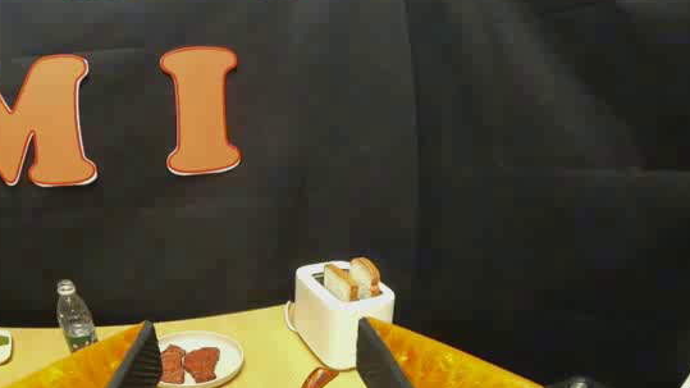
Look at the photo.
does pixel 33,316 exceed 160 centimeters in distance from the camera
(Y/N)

N

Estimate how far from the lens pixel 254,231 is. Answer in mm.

~927 millimeters

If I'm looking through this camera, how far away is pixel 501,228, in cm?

~89 centimeters

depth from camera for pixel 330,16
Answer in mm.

~903 millimeters

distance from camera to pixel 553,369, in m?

~0.78 meters

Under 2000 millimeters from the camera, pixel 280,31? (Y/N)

Y

